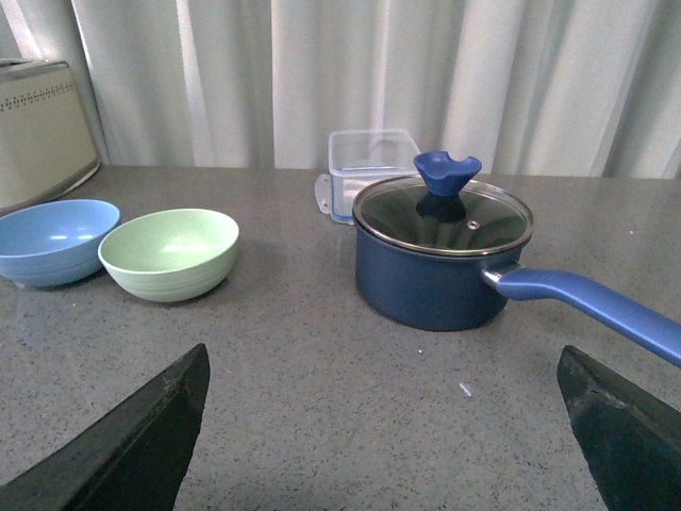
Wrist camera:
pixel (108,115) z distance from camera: 0.74 m
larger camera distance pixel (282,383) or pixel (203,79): Pixel (203,79)
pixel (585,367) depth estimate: 0.09 m
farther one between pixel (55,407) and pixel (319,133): Pixel (319,133)
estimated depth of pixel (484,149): 0.75 m
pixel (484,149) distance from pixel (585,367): 0.72 m
